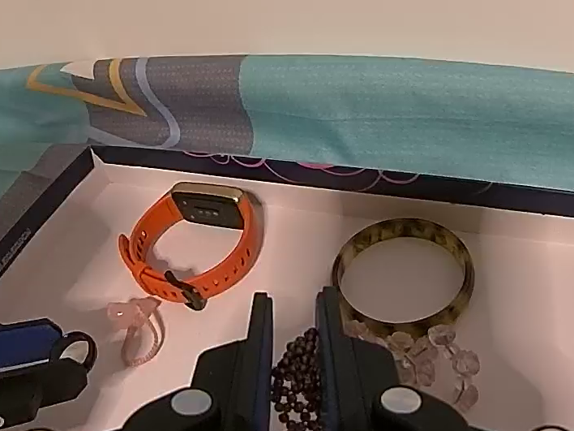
[request] From this photo, how wide is the orange watch at [203, 204] in inches?
[reply] 3 inches
